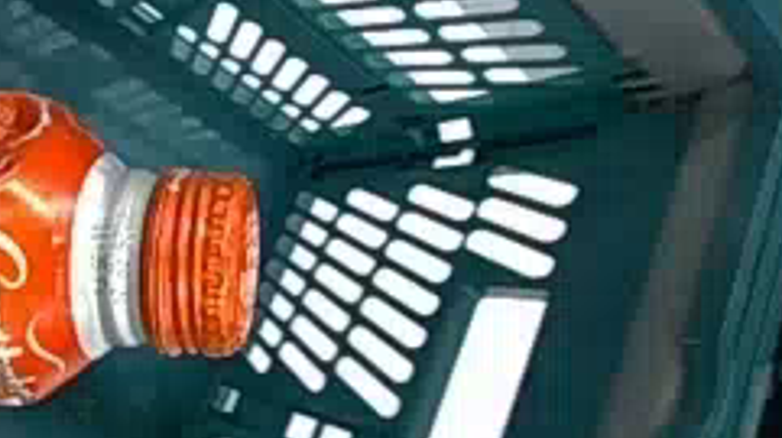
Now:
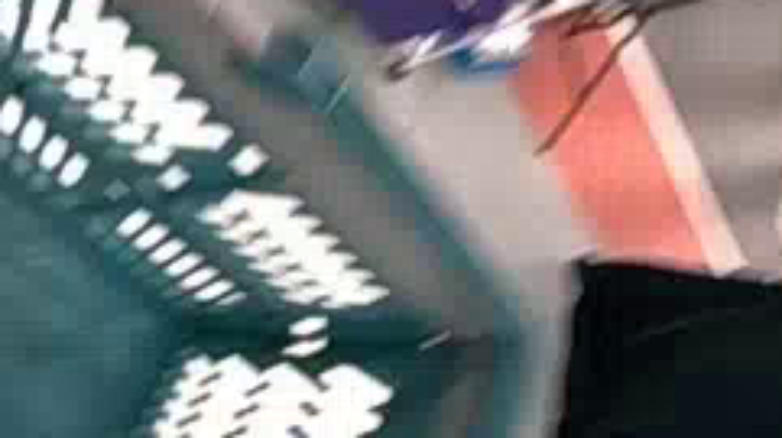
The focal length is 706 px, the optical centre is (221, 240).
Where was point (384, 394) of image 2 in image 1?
[565, 193]
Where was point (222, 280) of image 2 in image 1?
[335, 92]
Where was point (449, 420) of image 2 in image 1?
[681, 200]
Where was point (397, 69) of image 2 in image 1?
out of view
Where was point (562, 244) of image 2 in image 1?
hidden
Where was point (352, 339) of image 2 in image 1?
[513, 137]
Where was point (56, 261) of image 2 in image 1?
[142, 100]
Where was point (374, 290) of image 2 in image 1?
[552, 44]
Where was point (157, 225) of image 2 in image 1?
[246, 24]
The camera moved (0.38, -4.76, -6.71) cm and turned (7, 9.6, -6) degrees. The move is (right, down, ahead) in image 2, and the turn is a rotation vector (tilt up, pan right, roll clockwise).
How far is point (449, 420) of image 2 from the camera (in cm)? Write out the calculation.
Match in image 1: (681, 200)
Lens distortion: small
With the camera's turn undone = (681, 200) rotated by (-7, -9.6, 6) degrees = (527, 325)
Shift in y = 325 - 420 = -95 px
Pixels from centre = 325 - 240 = 85 px
Depth = (focal length * move down - pixels from centre * move ahead) / shift = (706 * (-4.76) - 85 * (-6.71)) / (-95) = (-3360.56 - (-570.35)) / (-95) = -2790.21 / (-95) = 29.4 cm
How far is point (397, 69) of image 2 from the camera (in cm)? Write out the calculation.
Match in image 1: out of view, so can't triangulate
Depth ≈ 198.4 cm
